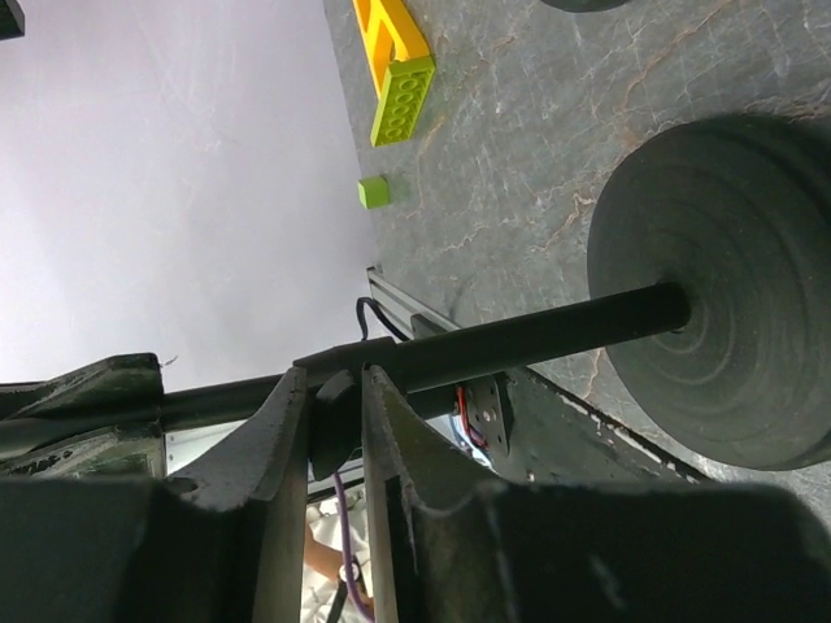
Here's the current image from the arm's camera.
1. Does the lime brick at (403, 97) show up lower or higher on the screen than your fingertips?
higher
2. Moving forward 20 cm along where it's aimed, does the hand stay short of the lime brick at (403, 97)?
yes
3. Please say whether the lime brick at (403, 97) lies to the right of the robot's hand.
yes
